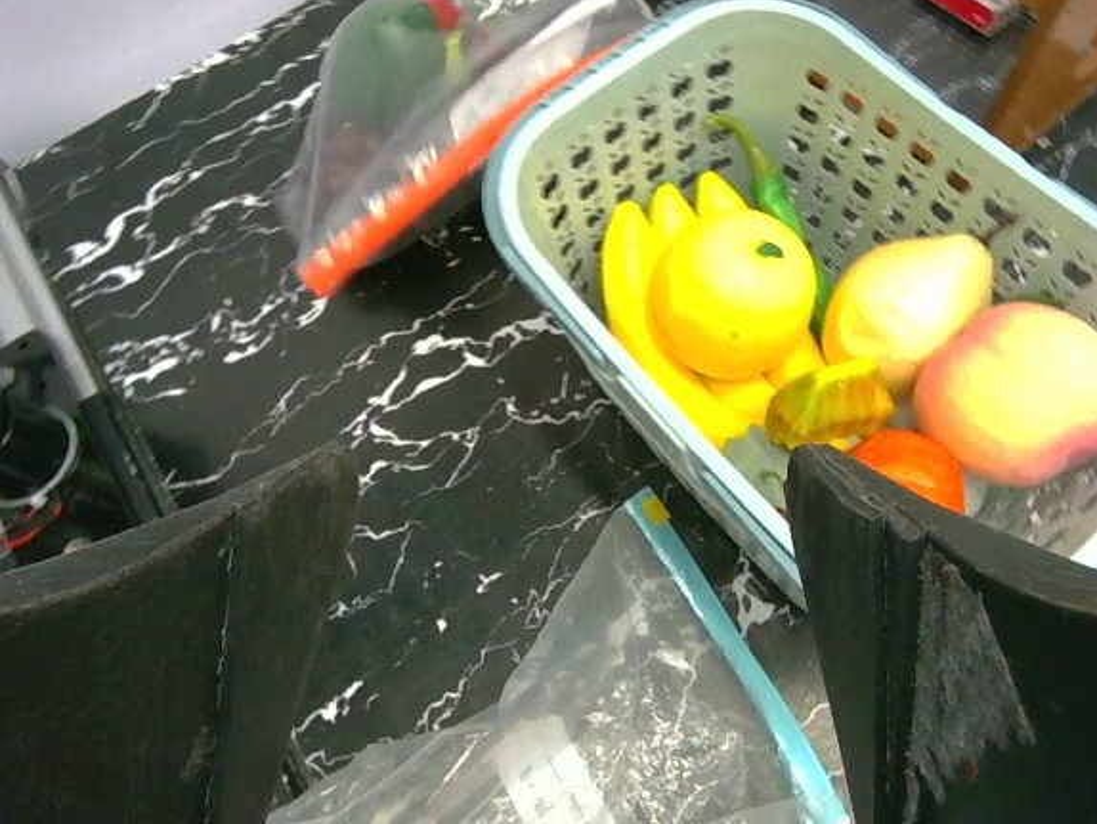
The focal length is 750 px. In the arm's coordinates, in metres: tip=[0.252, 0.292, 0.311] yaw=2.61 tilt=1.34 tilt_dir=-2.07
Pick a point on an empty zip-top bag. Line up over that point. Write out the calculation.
Empty zip-top bag: at (612, 700)
Where the gripper would land: (645, 638)
Error right in the picture: about -0.019 m
Error up in the picture: about -0.031 m
Picture right, in the arm's axes = (cos(yaw), sin(yaw)) = (cos(2.61), sin(2.61)) = (-0.862, 0.507)
Picture up, in the arm's axes = (-sin(yaw), cos(yaw)) = (-0.507, -0.862)
Move = error right * picture right + error up * picture up = -0.019 * (-0.862, 0.507) + (-0.031) * (-0.507, -0.862) = (0.032, 0.017) m
New position = tip + move = (0.252, 0.292) + (0.032, 0.017) = (0.284, 0.309) m
Distance to move = sqrt(0.032^2 + 0.017^2) = 0.036 m
Lined up before moving (within 0.02 m)? 0.036 >= 0.02, so no
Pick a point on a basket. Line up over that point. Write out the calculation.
Basket: at (631, 136)
Where the gripper would land: (645, 638)
Error right in the picture: about 0.007 m
Error up in the picture: about 0.225 m
Picture right, in the arm's axes = (cos(yaw), sin(yaw)) = (cos(2.61), sin(2.61)) = (-0.862, 0.507)
Picture up, in the arm's axes = (-sin(yaw), cos(yaw)) = (-0.507, -0.862)
Move = error right * picture right + error up * picture up = 0.007 * (-0.862, 0.507) + 0.225 * (-0.507, -0.862) = (-0.120, -0.190) m
New position = tip + move = (0.252, 0.292) + (-0.120, -0.190) = (0.132, 0.102) m
Distance to move = sqrt((-0.120)^2 + (-0.190)^2) = 0.225 m
Lined up before moving (within 0.02 m)? 0.225 >= 0.02, so no
